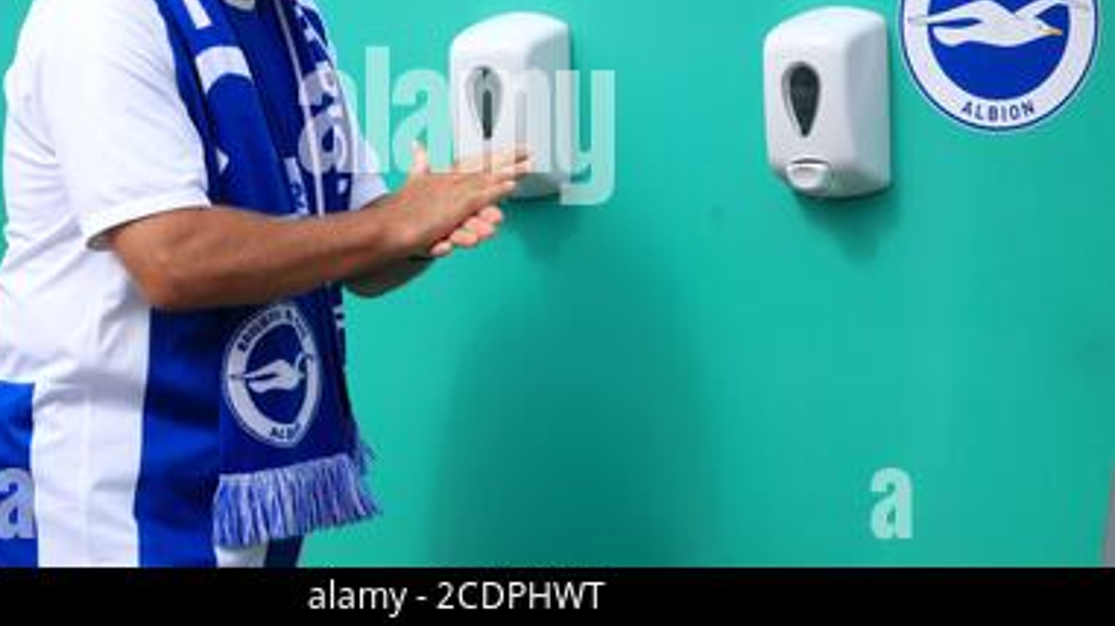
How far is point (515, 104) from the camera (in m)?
8.883
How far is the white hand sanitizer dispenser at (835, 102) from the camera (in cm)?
844.5
